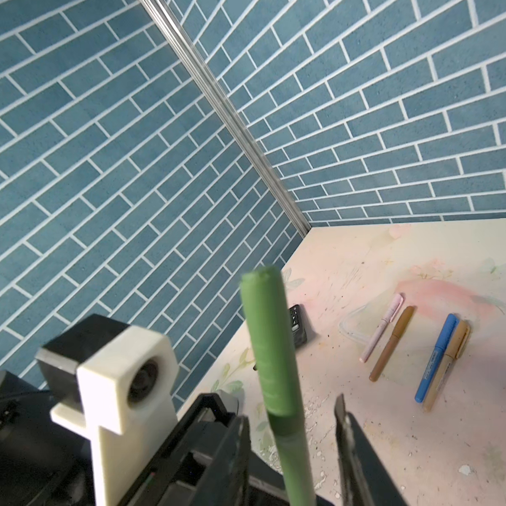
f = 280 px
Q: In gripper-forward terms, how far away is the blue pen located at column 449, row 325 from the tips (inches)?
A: Estimated 11.2 inches.
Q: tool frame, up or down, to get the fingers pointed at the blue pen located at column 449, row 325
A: You'd move down.
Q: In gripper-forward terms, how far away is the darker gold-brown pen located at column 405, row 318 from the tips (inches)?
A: Estimated 13.3 inches.
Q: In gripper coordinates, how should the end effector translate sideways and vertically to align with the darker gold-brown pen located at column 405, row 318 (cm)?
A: It's 20.4 centimetres right and 21.2 centimetres down.
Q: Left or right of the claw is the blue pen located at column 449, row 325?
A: Pretty sure it's right.
